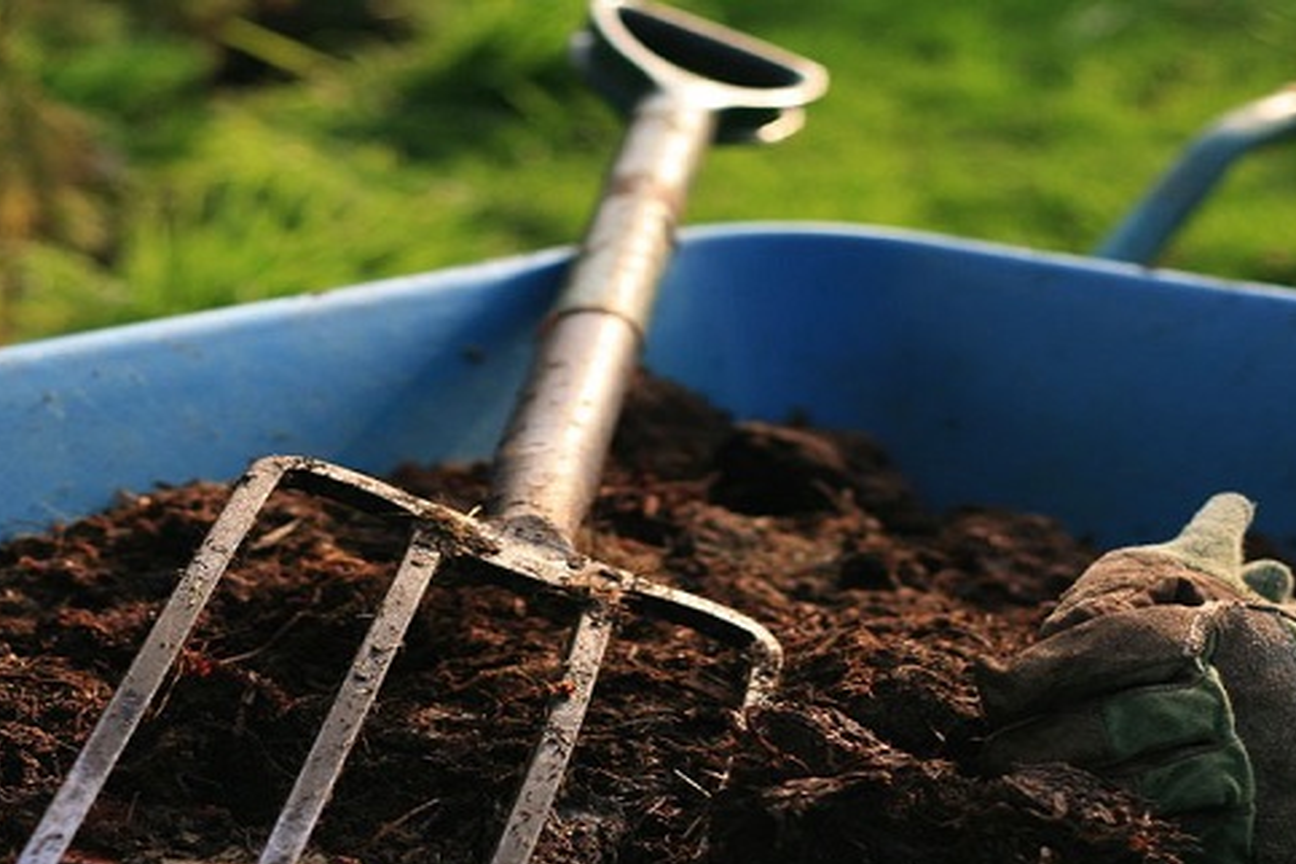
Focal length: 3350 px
### The metal fork tine @ (x=135, y=690) is how far from the fork shaft @ (x=602, y=326)? Reply in plain English.
That's roughly 0.50 meters.

### The spot at (x=1273, y=749) is how far from the camera? Reply in plain English.
I'd say 1.46 meters.

### how far away is the fork shaft from the camera in this shot
Reply in plain English.
The fork shaft sits about 1.85 meters away.

### depth from camera for the metal fork tine @ (x=135, y=690)
Reply in plain English.
I'd say 1.44 meters.

### In this image, which is closer: the spot at (x=1200, y=309) or the spot at (x=1203, y=833)? Reply in plain English.
The closer one is the spot at (x=1203, y=833).

### Compute the depth of the spot at (x=409, y=698) in camera coordinates. Reply in plain English.
The spot at (x=409, y=698) sits about 1.55 meters away.

### Please determine how far apart the spot at (x=409, y=698) and the spot at (x=1200, y=309) are. Reply in plain English.
About 0.64 meters, straight-line.

